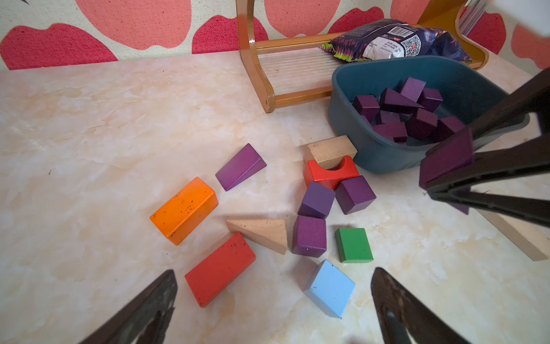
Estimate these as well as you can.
Should the end effector go left or right so it's aligned with the purple brick at <247, 162>? -> Left
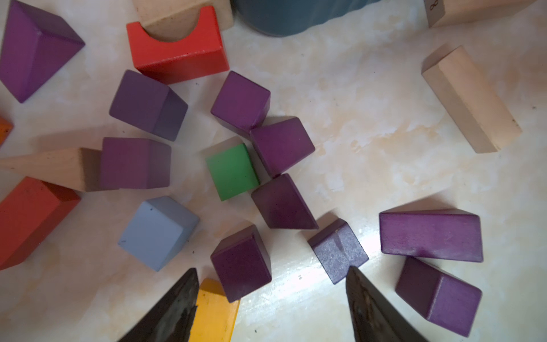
Should the end effector go left or right so it's aligned with the purple brick at <443, 298>? -> Right
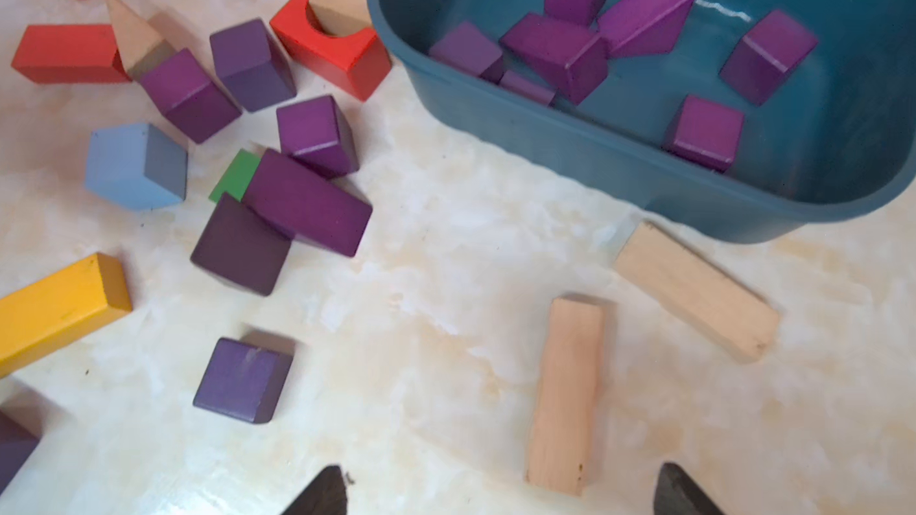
Should the end effector go left or right so it's aligned with the purple brick at <253, 67>? -> Left
